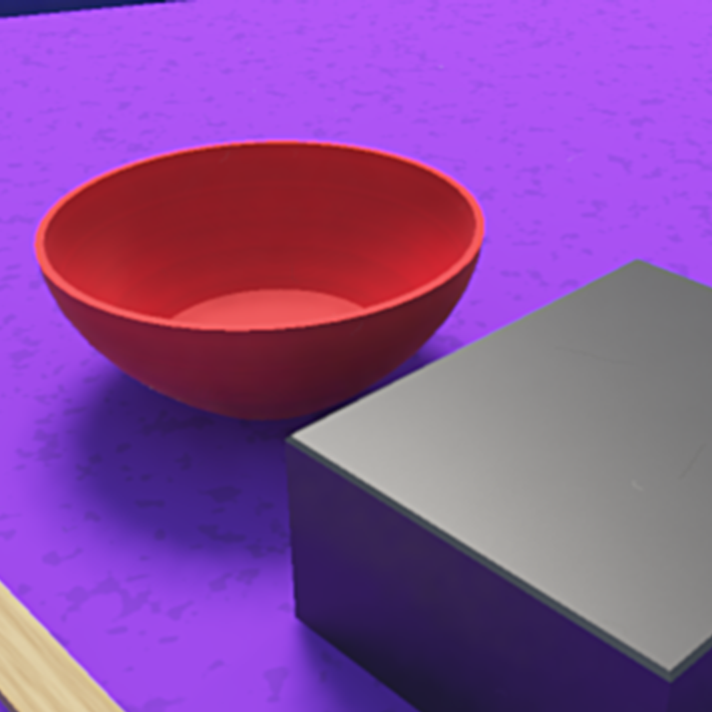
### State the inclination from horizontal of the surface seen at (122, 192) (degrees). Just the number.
77

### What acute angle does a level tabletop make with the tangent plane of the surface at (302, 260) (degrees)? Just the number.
47

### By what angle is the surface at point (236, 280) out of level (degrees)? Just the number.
43

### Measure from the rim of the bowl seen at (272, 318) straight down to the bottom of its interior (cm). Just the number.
3.0

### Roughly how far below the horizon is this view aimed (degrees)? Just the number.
31

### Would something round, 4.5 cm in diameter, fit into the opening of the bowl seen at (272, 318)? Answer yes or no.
Yes.

